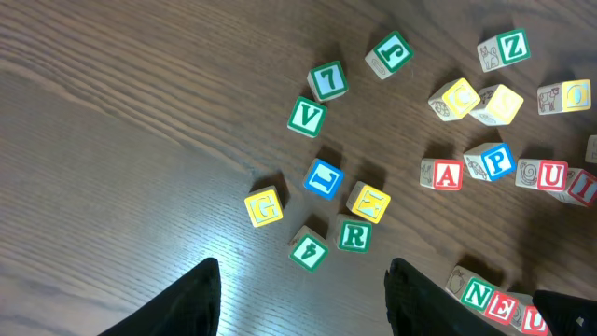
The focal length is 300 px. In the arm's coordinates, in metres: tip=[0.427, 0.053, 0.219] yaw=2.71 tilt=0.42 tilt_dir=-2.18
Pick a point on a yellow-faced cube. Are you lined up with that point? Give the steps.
Yellow-faced cube: pixel (262, 201)
Going straight down, the gripper lands at: (282, 190)
Error right in the image ≈ -0.020 m
Error up in the image ≈ -0.007 m
Image right, in the arm's axes = (cos(yaw), sin(yaw)) = (cos(2.71), sin(2.71)) = (-0.908, 0.418)
Image up, in the arm's axes = (-sin(yaw), cos(yaw)) = (-0.418, -0.908)
Move = error right * image right + error up * image up = -0.020 * (-0.908, 0.418) + (-0.007) * (-0.418, -0.908) = (0.021, -0.002) m
New position = tip + move = (0.427, 0.053) + (0.021, -0.002) = (0.448, 0.051) m
Distance to move = sqrt(0.021^2 + (-0.002)^2) = 0.021 m
Lined up (within 0.02 m)? 0.021 >= 0.02, so no
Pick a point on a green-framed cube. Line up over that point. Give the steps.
Green-framed cube: pixel (310, 112)
Going straight down, the gripper lands at: (282, 190)
Error right in the image ≈ 0.024 m
Error up in the image ≈ 0.077 m
Image right, in the arm's axes = (cos(yaw), sin(yaw)) = (cos(2.71), sin(2.71)) = (-0.908, 0.418)
Image up, in the arm's axes = (-sin(yaw), cos(yaw)) = (-0.418, -0.908)
Move = error right * image right + error up * image up = 0.024 * (-0.908, 0.418) + 0.077 * (-0.418, -0.908) = (-0.054, -0.060) m
New position = tip + move = (0.427, 0.053) + (-0.054, -0.060) = (0.373, -0.007) m
Distance to move = sqrt((-0.054)^2 + (-0.060)^2) = 0.081 m
Lined up already (within 0.02 m)? 0.081 >= 0.02, so no
